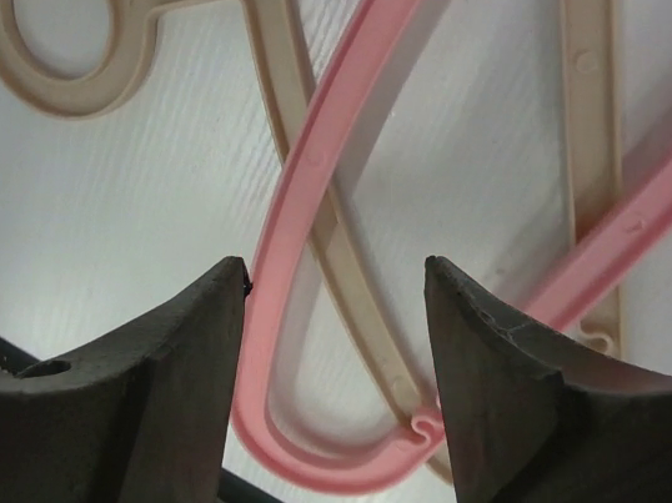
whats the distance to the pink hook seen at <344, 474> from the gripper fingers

About 12.0 cm straight-line.

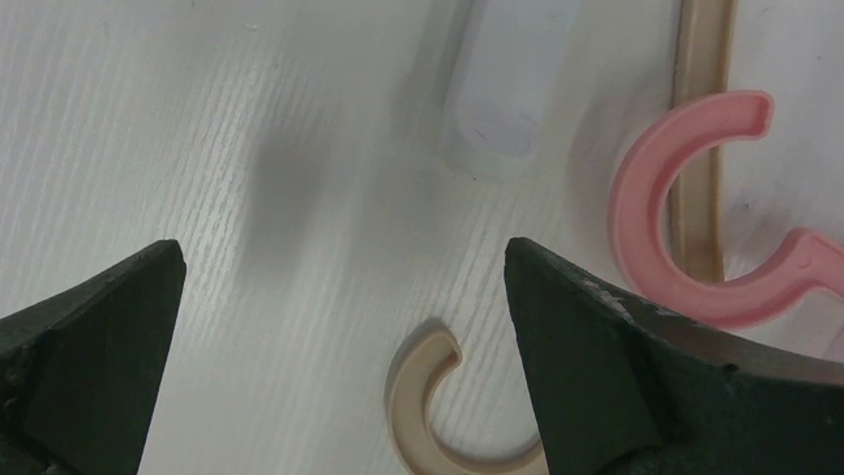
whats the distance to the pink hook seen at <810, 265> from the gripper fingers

About 16.1 cm straight-line.

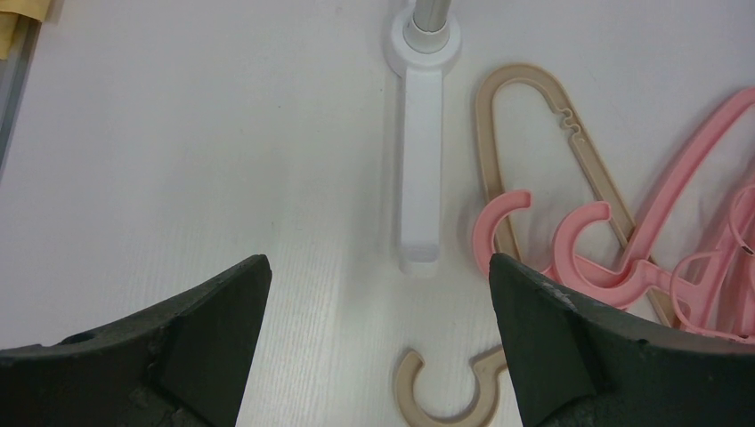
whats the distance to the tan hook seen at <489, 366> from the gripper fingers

About 18.9 cm straight-line.

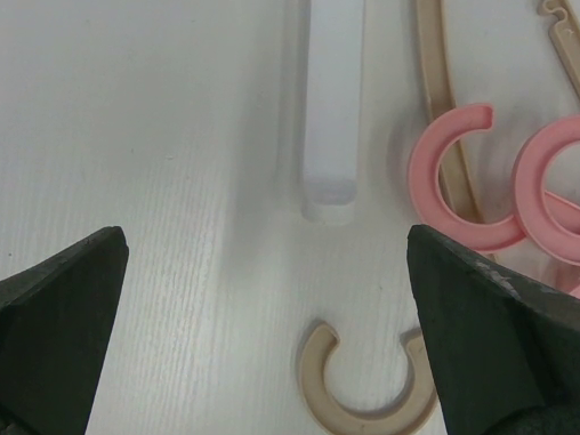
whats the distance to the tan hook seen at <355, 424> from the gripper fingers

About 17.9 cm straight-line.

